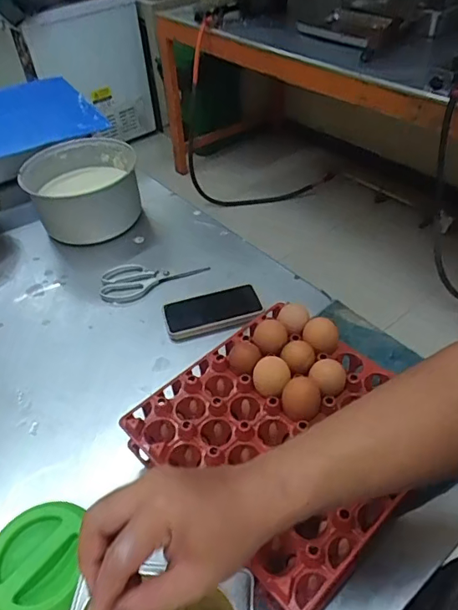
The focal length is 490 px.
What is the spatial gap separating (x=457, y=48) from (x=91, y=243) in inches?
61.82

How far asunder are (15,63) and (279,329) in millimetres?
2329

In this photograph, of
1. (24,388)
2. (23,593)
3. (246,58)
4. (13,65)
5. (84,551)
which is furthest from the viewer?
(13,65)

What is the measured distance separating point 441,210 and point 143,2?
5.502 ft

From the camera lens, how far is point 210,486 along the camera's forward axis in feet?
1.075

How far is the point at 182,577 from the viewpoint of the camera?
31.1 cm

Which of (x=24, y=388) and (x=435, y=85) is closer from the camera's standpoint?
(x=24, y=388)

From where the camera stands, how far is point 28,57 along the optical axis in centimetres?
222.1

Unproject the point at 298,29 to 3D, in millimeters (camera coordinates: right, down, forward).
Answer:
(230, -909, 1606)

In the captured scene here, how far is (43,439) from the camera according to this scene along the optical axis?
67.8cm

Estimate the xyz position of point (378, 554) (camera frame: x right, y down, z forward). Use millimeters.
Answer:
(172, 287, 559)

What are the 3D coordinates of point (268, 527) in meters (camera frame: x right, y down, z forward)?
(0.027, 0.151, 0.330)

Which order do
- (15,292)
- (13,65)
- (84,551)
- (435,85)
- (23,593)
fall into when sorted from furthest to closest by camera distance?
(13,65) → (435,85) → (15,292) → (23,593) → (84,551)

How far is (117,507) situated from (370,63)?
178.8cm

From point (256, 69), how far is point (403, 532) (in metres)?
1.662

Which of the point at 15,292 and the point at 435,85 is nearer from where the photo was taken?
the point at 15,292

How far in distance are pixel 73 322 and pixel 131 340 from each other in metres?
0.111

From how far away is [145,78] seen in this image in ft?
8.075

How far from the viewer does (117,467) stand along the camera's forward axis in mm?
635

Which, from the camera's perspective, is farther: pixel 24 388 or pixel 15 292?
pixel 15 292

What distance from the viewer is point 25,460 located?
66.2cm

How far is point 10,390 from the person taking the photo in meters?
0.738

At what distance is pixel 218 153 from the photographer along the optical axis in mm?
2692
